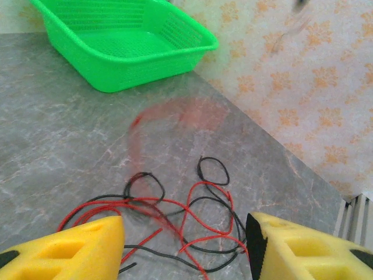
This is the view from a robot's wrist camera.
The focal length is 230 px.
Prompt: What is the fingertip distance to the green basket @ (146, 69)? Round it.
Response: The fingertips are 15 inches from the green basket @ (146, 69).

